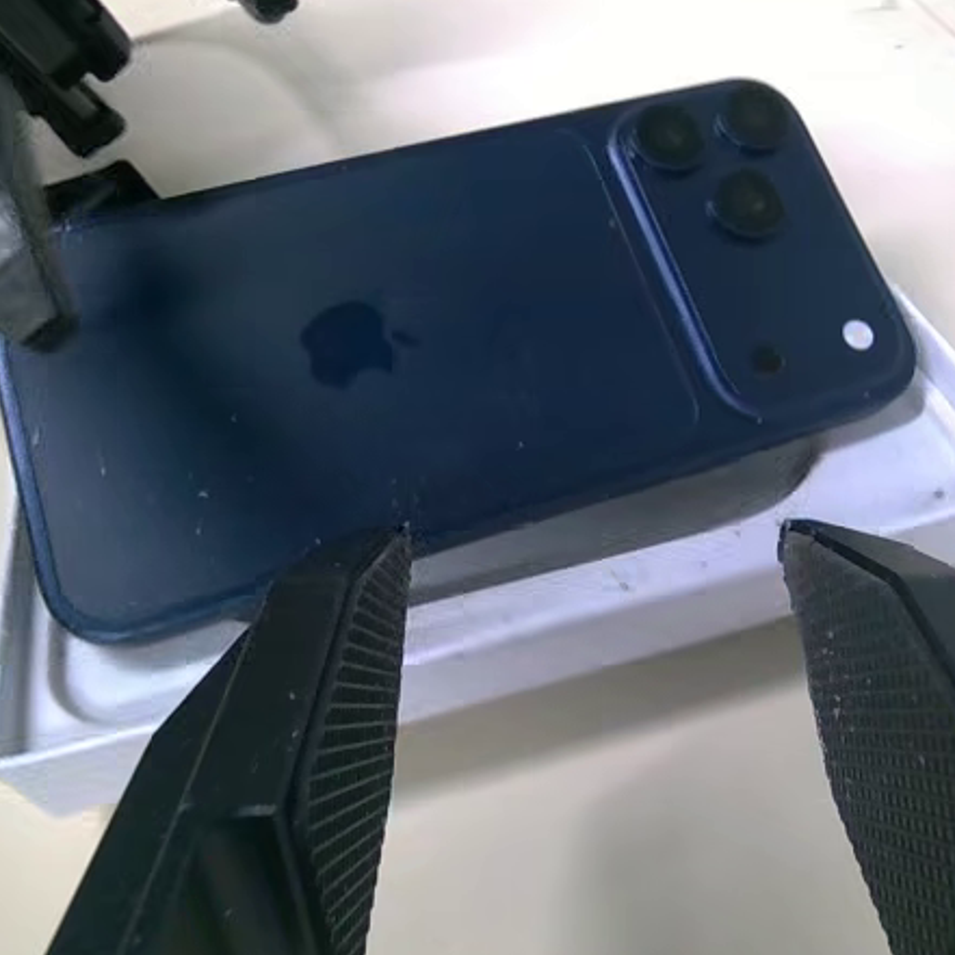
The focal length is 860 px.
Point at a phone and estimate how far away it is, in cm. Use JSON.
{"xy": [419, 295], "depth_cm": 15.0}
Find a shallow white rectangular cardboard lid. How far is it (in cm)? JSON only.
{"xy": [945, 475], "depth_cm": 16.4}
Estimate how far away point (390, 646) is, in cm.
8.5
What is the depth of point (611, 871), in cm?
13.7
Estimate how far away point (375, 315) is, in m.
0.147
